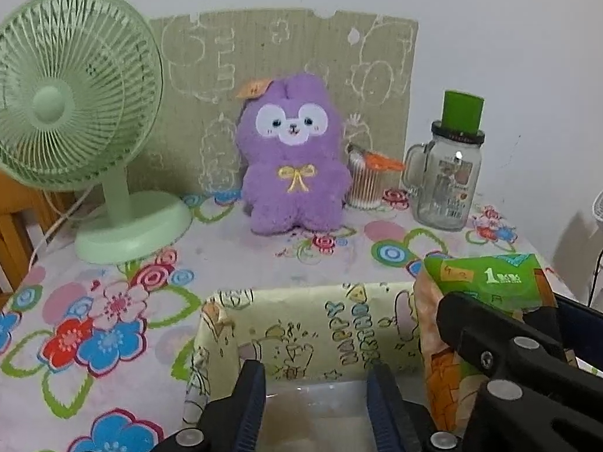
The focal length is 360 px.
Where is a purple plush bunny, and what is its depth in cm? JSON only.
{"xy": [291, 157], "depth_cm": 41.1}
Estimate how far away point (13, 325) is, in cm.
29.7
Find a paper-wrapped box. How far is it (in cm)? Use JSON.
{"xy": [309, 306], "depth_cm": 20.9}
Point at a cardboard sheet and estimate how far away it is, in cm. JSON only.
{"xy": [285, 46], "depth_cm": 42.5}
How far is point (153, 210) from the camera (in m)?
0.45
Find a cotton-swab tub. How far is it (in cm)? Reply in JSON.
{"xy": [367, 182], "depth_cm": 48.2}
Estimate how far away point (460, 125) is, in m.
0.39
